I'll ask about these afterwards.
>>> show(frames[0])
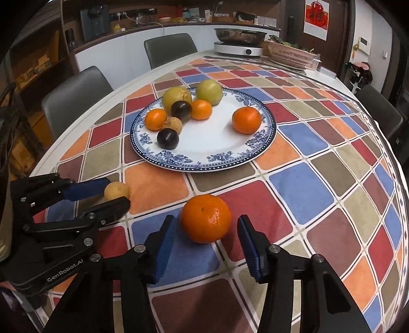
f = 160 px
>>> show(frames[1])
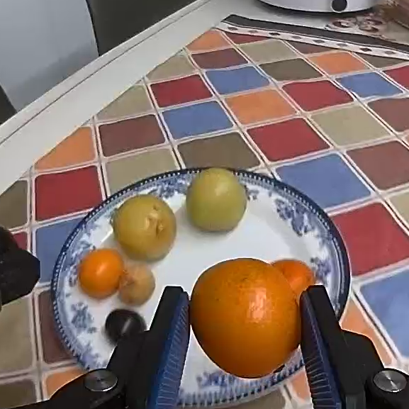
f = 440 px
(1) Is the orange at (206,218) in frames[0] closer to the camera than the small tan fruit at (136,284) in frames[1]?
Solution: Yes
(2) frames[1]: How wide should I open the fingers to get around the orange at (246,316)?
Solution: Approximately 27 mm
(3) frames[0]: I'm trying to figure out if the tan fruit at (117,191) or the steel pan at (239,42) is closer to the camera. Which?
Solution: The tan fruit
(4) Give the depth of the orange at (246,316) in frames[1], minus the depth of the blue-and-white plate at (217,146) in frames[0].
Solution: -90 mm
